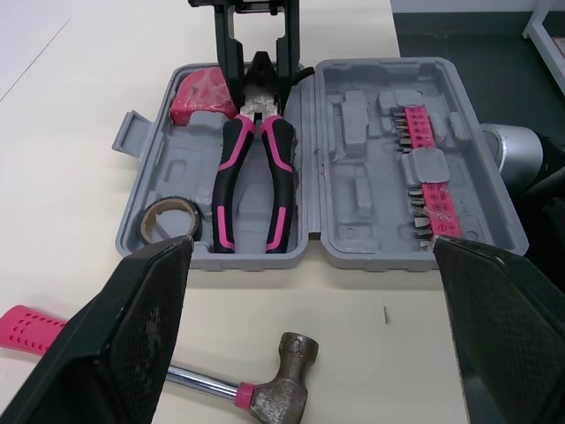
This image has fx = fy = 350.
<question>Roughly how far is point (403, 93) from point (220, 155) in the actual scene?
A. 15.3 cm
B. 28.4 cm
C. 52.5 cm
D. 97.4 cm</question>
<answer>A</answer>
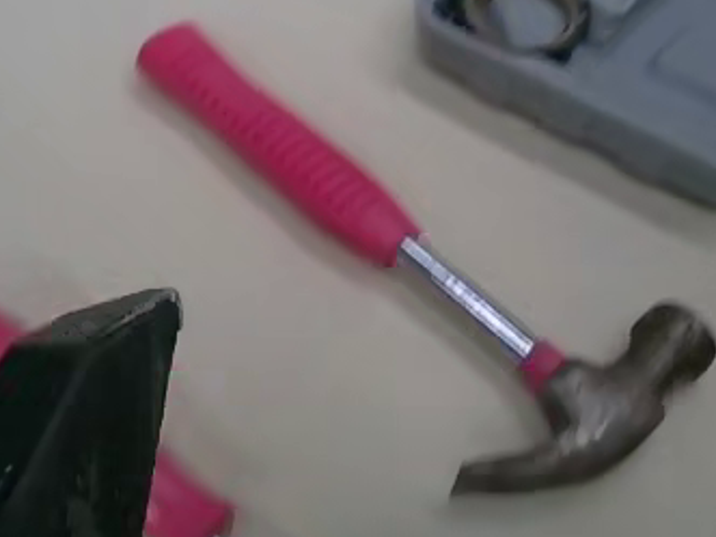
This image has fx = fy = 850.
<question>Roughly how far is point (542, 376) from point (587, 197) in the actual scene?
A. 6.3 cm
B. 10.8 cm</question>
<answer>A</answer>
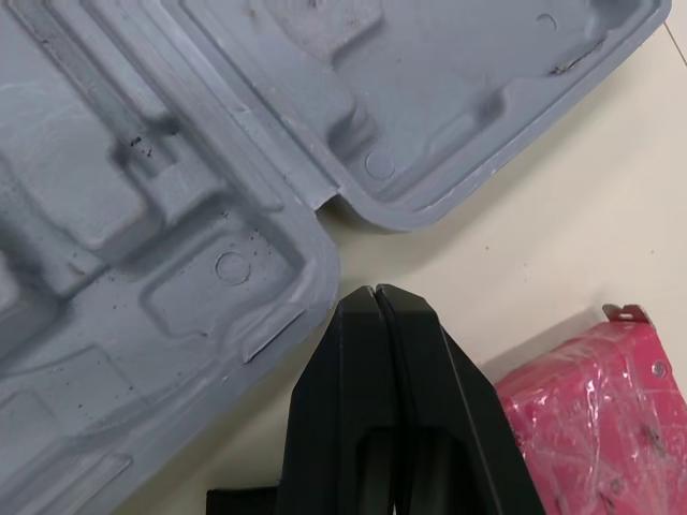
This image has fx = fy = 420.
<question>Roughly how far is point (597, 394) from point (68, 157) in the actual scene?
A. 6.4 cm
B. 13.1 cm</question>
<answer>B</answer>
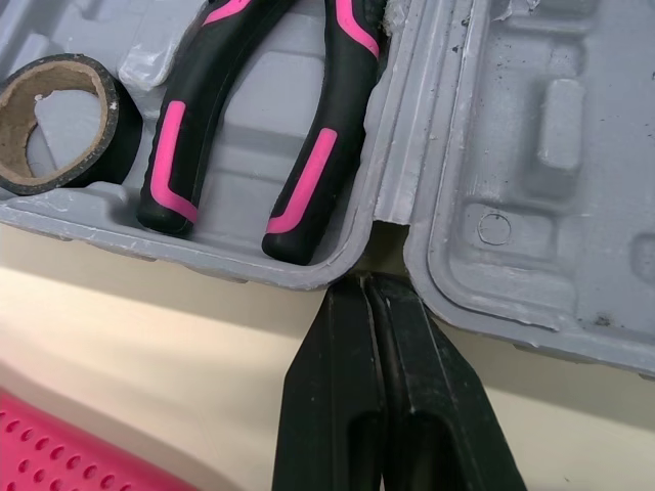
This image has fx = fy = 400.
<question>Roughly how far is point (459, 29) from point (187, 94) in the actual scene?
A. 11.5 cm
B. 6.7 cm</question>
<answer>B</answer>
